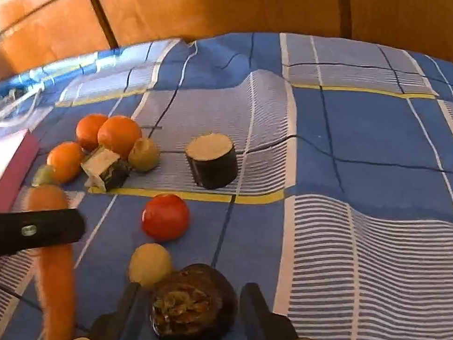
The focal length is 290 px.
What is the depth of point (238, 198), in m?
0.191
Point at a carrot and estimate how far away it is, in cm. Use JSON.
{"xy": [54, 261], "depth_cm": 14.3}
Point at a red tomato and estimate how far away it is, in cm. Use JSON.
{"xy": [165, 217], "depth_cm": 17.3}
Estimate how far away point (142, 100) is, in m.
0.315
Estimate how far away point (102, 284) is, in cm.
17.1
